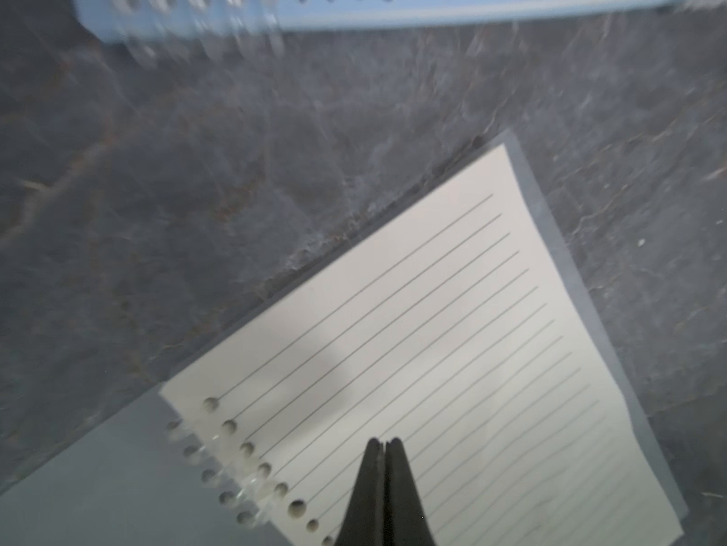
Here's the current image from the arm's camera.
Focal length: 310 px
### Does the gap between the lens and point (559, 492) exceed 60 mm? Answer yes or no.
yes

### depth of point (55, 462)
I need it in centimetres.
It's 10.8 cm away.

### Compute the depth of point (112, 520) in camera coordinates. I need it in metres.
Maybe 0.112 m.

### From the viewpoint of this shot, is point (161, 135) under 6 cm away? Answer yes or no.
no

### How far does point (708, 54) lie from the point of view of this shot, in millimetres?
It's 126 mm away.

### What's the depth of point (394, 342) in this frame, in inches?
That's 4.7 in.

